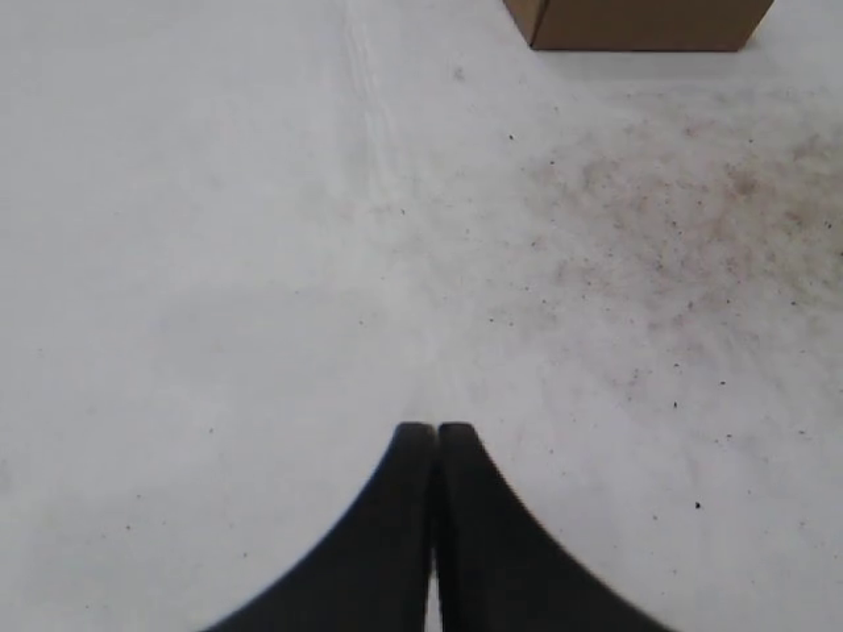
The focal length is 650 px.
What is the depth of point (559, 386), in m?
0.236
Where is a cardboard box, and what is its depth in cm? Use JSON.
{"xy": [555, 25], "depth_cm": 37.6}
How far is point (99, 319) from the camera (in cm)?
22.3
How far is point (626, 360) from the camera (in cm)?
24.9
